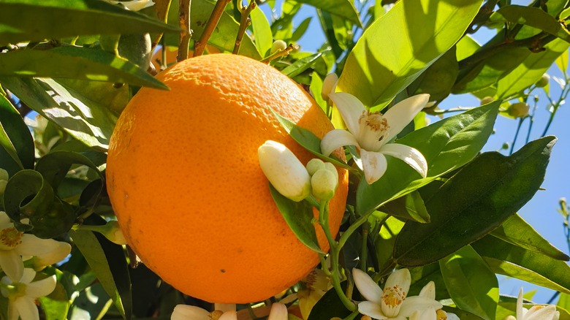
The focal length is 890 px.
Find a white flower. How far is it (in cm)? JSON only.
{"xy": [375, 134], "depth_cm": 28.6}
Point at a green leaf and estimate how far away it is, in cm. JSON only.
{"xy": [474, 203], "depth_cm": 30.2}
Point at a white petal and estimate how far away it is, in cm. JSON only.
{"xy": [404, 113], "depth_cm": 29.5}
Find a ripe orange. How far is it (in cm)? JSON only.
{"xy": [214, 179], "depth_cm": 25.5}
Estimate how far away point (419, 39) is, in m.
0.295
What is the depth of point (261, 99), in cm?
26.9
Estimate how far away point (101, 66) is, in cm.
23.2
